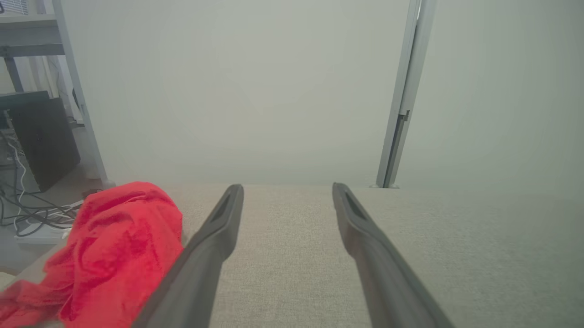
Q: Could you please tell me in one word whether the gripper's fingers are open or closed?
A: Open
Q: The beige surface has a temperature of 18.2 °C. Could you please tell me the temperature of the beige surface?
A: 18.2 °C
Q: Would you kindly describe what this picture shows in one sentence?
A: Two grey gripper fingers extend over a beige surface with a crumpled red cloth on the left, pale panels behind it, and a dark object with cables at the far left.
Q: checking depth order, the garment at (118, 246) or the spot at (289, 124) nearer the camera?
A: The garment at (118, 246) is in front.
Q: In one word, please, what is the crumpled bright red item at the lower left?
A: Cloth
